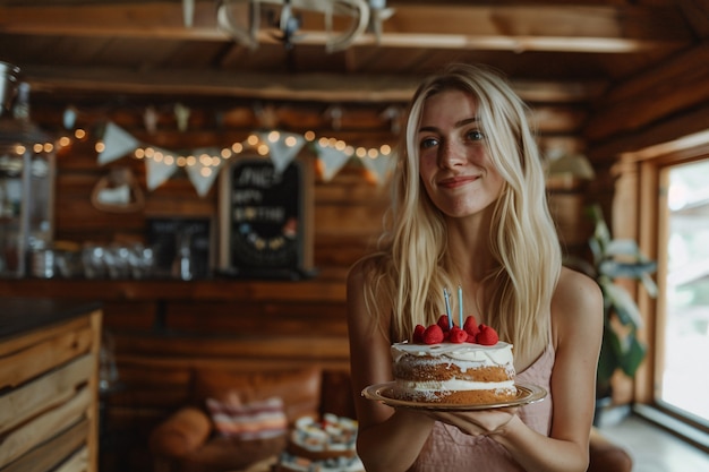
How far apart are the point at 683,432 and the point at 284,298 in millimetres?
2693

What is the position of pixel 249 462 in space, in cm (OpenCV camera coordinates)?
(-59, 127, 414)

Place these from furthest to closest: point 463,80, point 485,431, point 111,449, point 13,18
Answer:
1. point 111,449
2. point 13,18
3. point 463,80
4. point 485,431

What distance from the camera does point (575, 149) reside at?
539 cm

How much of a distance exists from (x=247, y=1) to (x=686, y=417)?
3832mm

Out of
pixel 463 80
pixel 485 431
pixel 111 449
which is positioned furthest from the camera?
pixel 111 449

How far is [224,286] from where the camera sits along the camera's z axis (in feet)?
16.3

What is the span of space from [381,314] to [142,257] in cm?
380

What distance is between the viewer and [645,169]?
5.09m

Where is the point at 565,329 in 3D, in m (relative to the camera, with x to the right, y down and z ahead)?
(0.43, 0.19, 1.51)

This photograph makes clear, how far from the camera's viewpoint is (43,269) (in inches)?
197

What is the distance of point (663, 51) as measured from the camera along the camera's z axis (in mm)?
4273

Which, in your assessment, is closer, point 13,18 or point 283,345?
point 13,18

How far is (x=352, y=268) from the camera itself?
5.30ft

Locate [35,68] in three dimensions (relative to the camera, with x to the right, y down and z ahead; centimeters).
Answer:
(-212, -112, 491)

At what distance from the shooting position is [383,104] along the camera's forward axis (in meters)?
5.16

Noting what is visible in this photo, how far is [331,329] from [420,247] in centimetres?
368

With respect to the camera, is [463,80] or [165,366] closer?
[463,80]

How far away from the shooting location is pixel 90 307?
3.29 m

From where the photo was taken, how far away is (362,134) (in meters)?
5.32

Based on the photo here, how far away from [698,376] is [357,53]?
311 cm

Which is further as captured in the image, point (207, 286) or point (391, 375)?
point (207, 286)

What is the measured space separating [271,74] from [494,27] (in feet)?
5.61
